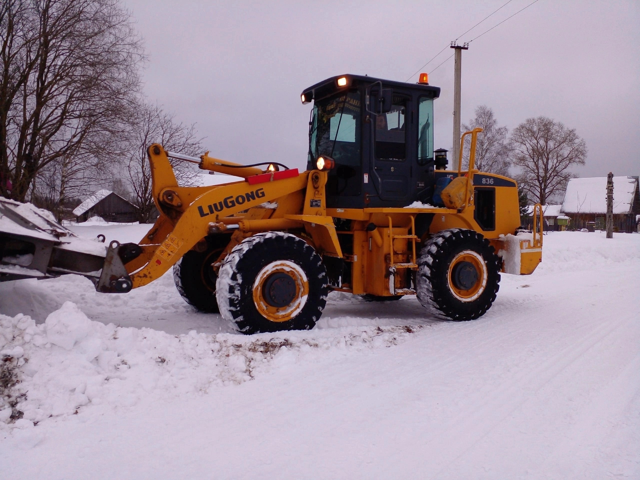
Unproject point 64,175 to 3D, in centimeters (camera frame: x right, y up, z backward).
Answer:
(-690, 173, -1271)

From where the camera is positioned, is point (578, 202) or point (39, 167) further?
point (578, 202)

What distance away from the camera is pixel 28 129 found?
11172 millimetres

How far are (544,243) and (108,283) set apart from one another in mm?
14552

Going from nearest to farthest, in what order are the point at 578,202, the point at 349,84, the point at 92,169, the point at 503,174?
the point at 349,84, the point at 92,169, the point at 503,174, the point at 578,202

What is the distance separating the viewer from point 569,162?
46219 mm

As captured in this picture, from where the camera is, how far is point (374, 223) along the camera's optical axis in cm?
622

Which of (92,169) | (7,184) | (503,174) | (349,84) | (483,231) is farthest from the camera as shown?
(503,174)

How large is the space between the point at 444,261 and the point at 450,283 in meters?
0.37

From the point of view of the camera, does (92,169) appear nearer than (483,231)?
No

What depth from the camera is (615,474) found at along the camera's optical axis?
268cm

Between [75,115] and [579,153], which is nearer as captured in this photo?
[75,115]

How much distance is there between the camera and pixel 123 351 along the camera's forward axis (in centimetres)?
389

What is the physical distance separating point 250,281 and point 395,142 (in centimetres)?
280

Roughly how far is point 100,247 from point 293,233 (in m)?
2.31

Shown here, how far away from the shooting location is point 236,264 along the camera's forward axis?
483 centimetres

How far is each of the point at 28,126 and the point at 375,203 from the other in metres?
9.26

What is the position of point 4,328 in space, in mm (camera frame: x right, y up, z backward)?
(-2470, -689, -3684)

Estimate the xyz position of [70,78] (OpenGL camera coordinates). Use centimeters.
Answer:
(-608, 392, -1146)

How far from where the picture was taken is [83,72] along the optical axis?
1166 centimetres

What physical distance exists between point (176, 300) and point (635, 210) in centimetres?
5939

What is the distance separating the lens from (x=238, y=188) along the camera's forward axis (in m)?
5.41

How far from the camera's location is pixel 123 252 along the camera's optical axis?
5.07 metres
